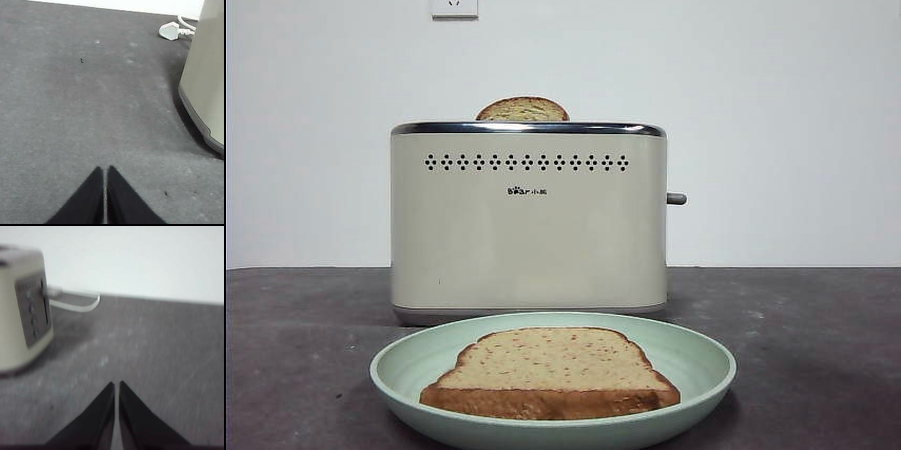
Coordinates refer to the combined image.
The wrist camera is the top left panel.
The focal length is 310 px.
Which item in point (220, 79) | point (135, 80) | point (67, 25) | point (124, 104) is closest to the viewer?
point (220, 79)

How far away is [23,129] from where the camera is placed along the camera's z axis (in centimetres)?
32.2

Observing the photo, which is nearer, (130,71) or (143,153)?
(143,153)

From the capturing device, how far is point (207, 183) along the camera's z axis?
295 mm

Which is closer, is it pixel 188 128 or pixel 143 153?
pixel 143 153

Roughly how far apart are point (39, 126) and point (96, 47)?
231 mm

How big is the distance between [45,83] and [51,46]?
120 millimetres

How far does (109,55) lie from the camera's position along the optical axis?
50.0 cm

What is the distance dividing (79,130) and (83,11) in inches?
16.15

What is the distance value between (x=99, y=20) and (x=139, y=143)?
1.265ft

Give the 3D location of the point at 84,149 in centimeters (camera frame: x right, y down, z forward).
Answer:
(-2.8, 3.8, 30.9)

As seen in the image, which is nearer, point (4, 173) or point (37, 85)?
point (4, 173)

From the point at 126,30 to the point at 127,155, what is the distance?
14.20 inches

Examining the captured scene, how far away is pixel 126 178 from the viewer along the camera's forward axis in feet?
0.937

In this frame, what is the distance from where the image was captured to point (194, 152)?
12.93 inches

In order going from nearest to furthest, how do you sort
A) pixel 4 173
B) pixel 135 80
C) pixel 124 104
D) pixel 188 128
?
pixel 4 173 → pixel 188 128 → pixel 124 104 → pixel 135 80

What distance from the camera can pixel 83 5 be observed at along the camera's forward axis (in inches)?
27.65

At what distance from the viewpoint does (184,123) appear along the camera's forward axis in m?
0.369

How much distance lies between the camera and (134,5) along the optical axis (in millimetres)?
718

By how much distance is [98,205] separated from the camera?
103 millimetres

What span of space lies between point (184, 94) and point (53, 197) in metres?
0.199

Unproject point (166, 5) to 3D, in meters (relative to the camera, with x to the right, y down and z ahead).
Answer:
(0.130, -0.253, 0.728)

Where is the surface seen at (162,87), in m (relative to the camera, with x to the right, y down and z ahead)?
(0.072, -0.035, 0.437)
